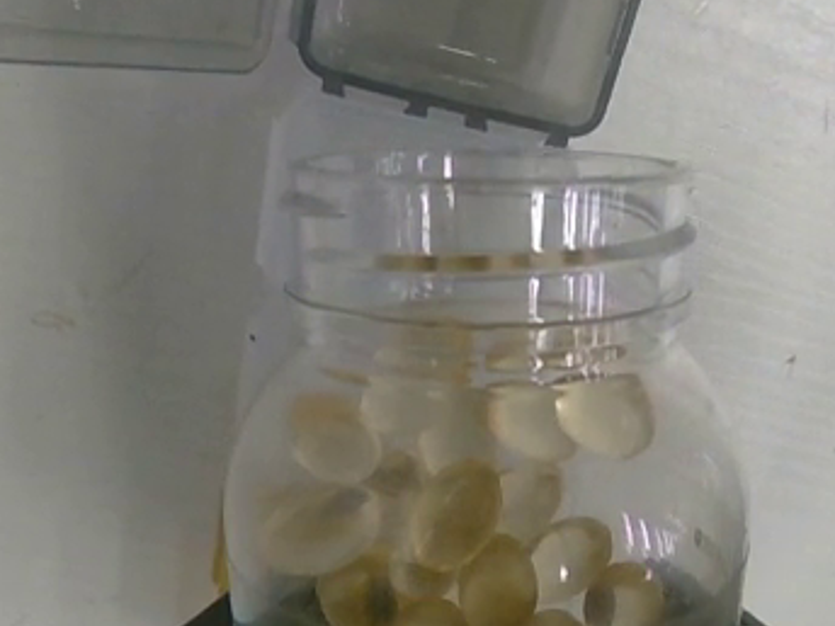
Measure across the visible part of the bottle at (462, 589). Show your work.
Real size ≈ 4.8 cm
Edges: (231, 589), (739, 589)
Apparent size = 739 - 231 = 508 px
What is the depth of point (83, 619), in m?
0.186
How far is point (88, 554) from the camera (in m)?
0.178
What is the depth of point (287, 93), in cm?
13.4
